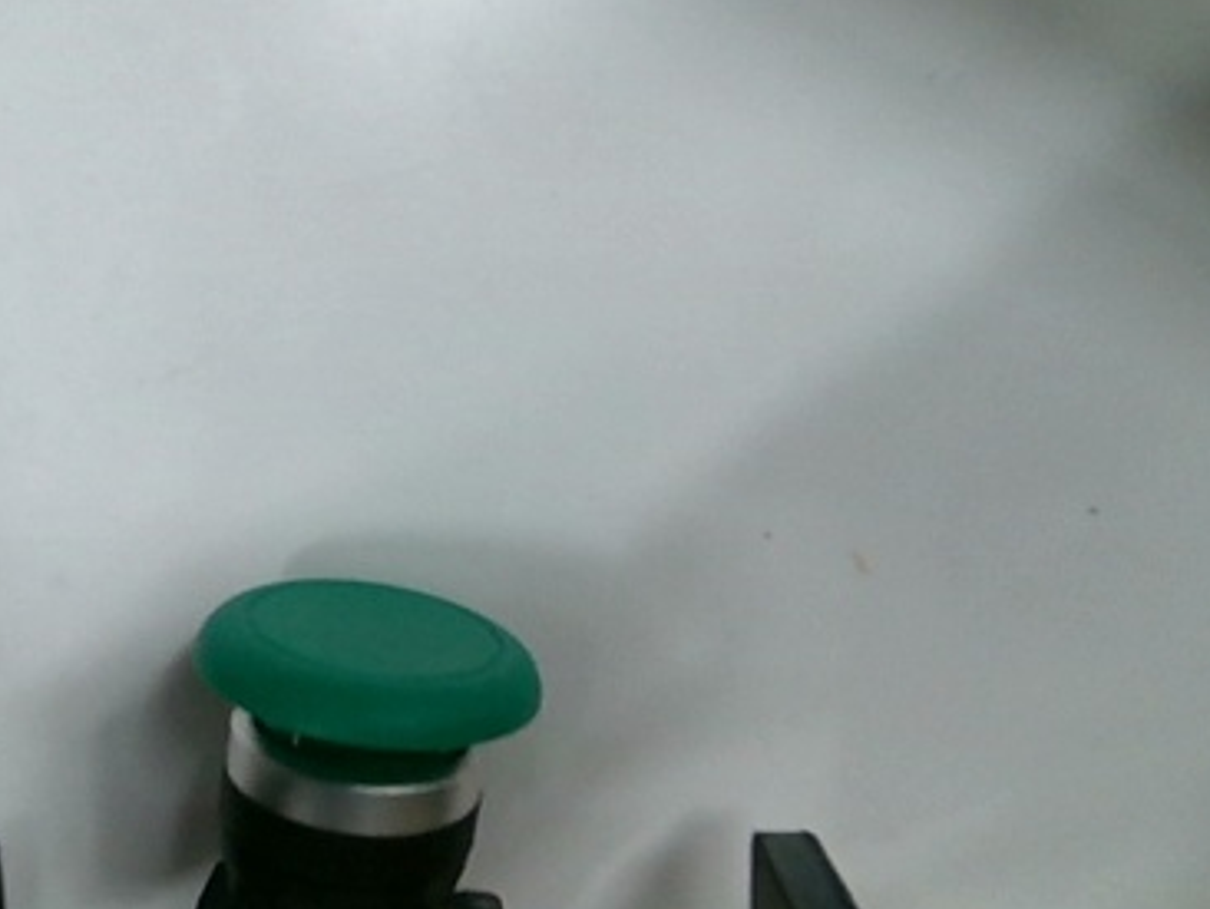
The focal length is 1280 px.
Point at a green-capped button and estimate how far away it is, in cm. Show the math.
Location: (348, 662)
Edge pixels: (196, 649), (541, 683)
Size in the image = sqrt((541 - 196)^2 + (683 - 649)^2) = 347 px
Actual size ≈ 4.2 cm
Distance from the camera = focal length * actual size / size in the image = 1280 * 4.2 / 347 = 15.5 cm
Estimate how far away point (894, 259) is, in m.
0.177
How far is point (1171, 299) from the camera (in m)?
0.178
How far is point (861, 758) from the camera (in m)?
0.185
